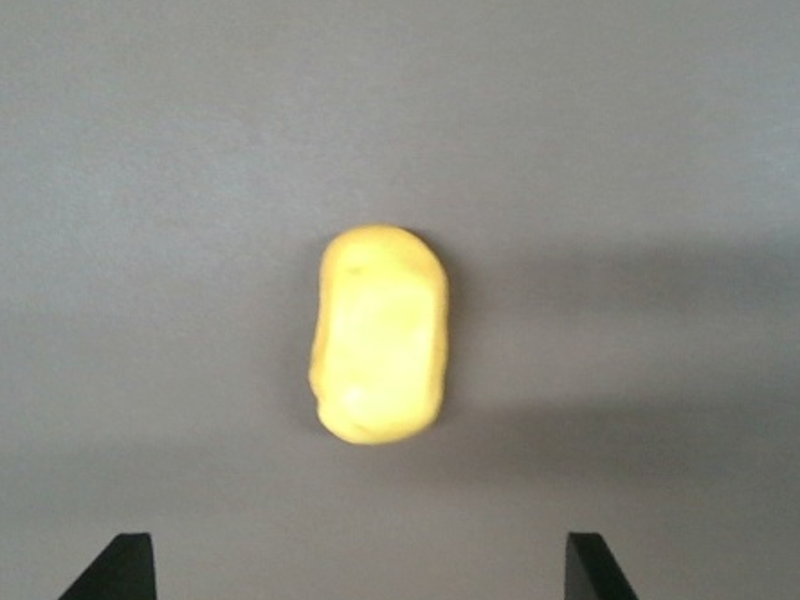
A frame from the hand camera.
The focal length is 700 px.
Prompt: Does this frame include the potato? (yes/no)
Response: yes

